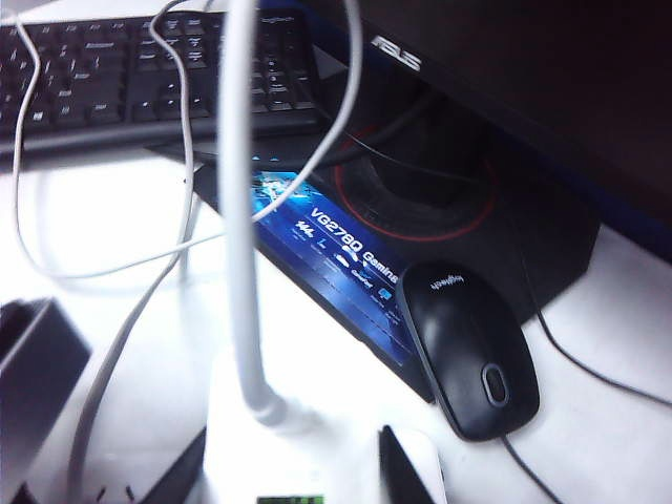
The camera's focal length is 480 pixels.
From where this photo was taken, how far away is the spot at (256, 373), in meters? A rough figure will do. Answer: 0.07 meters
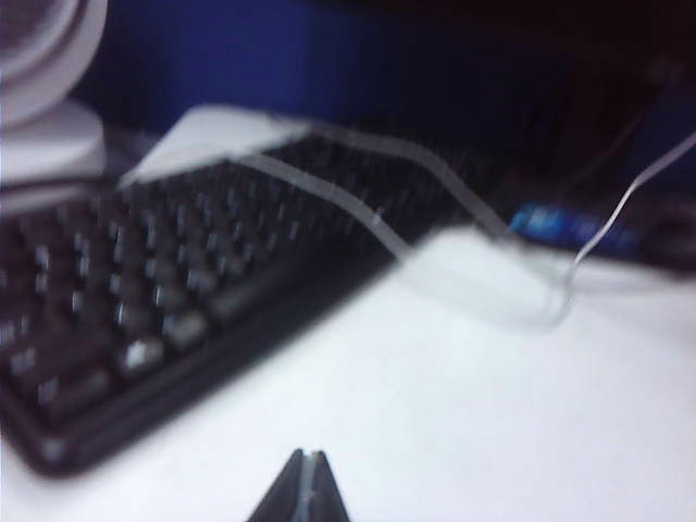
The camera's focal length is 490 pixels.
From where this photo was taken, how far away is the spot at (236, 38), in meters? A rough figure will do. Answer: 0.52 meters
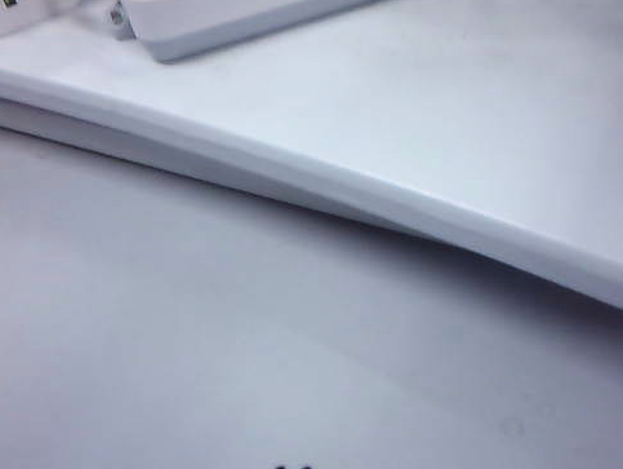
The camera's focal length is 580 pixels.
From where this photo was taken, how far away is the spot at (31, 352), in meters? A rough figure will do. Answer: 0.22 meters
